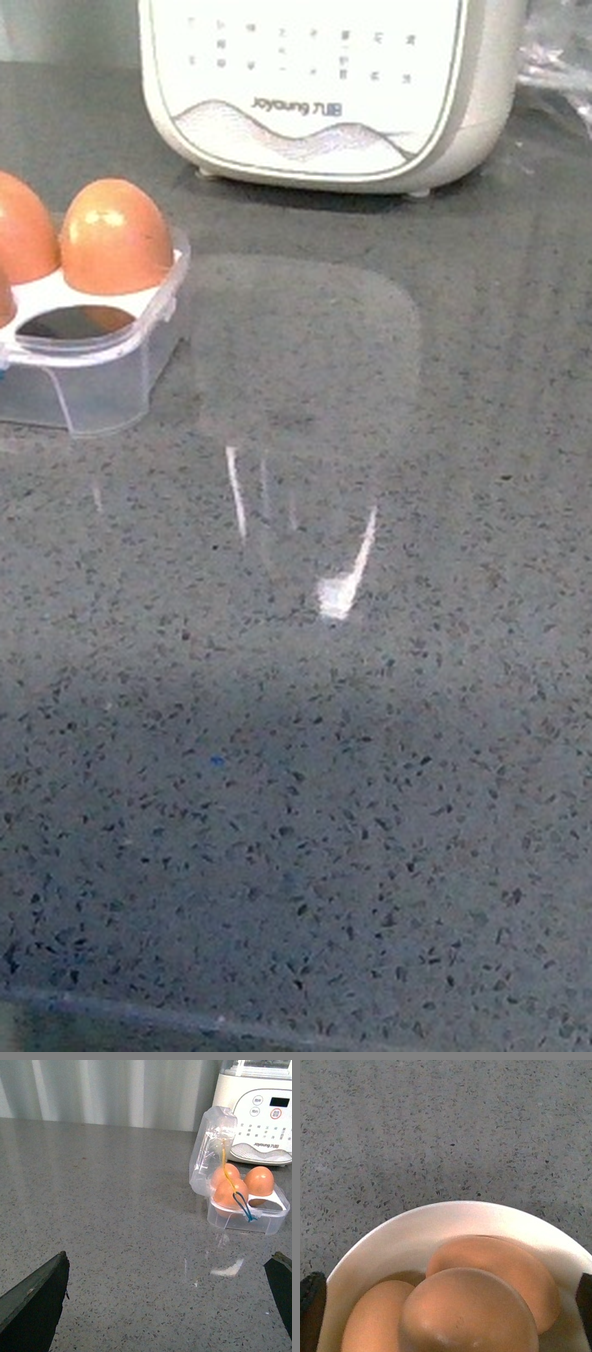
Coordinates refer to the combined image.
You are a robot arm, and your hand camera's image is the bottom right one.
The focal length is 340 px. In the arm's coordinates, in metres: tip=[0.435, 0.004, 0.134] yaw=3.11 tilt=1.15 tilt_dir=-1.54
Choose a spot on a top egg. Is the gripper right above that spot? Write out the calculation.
Top egg: pixel (469, 1334)
Going straight down, the gripper lands at: (445, 1283)
Gap right in the picture ≈ 0.006 m
Gap up in the picture ≈ -0.018 m
Picture right, in the arm's axes = (cos(yaw), sin(yaw)) = (cos(3.11), sin(3.11)) = (-1.000, 0.032)
Picture up, in the arm's axes = (-sin(yaw), cos(yaw)) = (-0.032, -1.000)
Move = gap right · picture right + gap up · picture up = 0.006 · (-1.000, 0.032) + (-0.018) · (-0.032, -1.000) = (-0.005, 0.018) m
Target = tip + move = (0.435, 0.004) + (-0.005, 0.018) = (0.430, 0.022) m
Distance to move = √((-0.005)² + 0.018²) = 0.019 m
Lined up (within 0.02 m)? 0.019 < 0.02, so yes
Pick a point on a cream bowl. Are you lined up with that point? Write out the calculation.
Cream bowl: pixel (393, 1246)
Going straight down, the gripper lands at: (445, 1283)
Gap right in the picture ≈ -0.022 m
Gap up in the picture ≈ 0.029 m
Picture right, in the arm's axes = (cos(yaw), sin(yaw)) = (cos(3.11), sin(3.11)) = (-1.000, 0.032)
Picture up, in the arm's axes = (-sin(yaw), cos(yaw)) = (-0.032, -1.000)
Move = gap right · picture right + gap up · picture up = -0.022 · (-1.000, 0.032) + 0.029 · (-0.032, -1.000) = (0.021, -0.030) m
Target = tip + move = (0.435, 0.004) + (0.021, -0.030) = (0.456, -0.026) m
Distance to move = √(0.021² + (-0.030)²) = 0.037 m
Lined up (within 0.02 m)? 0.037 ≥ 0.02, so no
